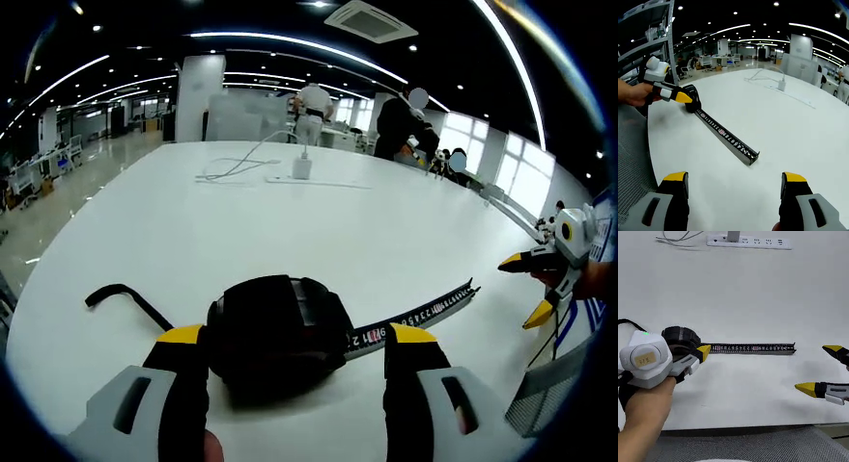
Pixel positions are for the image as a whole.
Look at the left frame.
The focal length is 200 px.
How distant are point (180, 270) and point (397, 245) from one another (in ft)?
1.06

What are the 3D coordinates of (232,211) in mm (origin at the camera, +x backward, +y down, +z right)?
(-326, -38, -119)

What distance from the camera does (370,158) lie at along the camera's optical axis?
1137 mm

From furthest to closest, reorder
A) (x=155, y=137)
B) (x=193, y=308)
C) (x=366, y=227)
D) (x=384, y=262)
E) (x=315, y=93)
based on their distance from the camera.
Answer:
1. (x=155, y=137)
2. (x=315, y=93)
3. (x=366, y=227)
4. (x=384, y=262)
5. (x=193, y=308)

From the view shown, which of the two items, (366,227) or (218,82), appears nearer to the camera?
(366,227)

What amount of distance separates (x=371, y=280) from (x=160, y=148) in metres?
0.98

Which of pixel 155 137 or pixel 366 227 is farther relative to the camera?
pixel 155 137

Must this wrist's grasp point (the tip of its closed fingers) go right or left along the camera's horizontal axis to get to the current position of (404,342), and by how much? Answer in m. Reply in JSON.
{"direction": "right", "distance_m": 0.044}

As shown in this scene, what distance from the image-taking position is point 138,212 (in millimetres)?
275

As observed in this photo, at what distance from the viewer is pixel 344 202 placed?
1.438 feet

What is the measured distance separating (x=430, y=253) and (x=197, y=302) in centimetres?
36.6

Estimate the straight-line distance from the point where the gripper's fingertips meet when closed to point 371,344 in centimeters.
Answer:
7.9

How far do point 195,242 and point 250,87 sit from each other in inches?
267.48

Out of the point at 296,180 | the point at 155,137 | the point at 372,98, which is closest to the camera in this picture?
the point at 296,180

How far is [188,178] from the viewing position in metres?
0.42

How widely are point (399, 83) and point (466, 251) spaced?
5801 mm

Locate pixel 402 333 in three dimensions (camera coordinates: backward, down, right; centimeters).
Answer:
(-8.7, 5.1, 5.0)

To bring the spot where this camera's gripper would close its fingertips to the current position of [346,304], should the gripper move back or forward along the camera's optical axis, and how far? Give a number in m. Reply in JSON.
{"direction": "forward", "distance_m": 0.088}

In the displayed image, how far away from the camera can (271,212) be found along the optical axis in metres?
0.34

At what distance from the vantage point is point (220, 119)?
915mm

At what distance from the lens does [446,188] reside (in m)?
0.99

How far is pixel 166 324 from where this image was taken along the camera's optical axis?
122 mm

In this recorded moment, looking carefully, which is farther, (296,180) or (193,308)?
(296,180)

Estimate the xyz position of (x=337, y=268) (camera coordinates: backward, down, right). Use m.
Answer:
(-0.252, 0.043, 0.041)

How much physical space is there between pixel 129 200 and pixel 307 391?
447mm

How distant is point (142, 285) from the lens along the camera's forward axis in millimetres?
165

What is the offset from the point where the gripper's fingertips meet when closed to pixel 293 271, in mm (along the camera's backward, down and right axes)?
(-119, -15, -16)
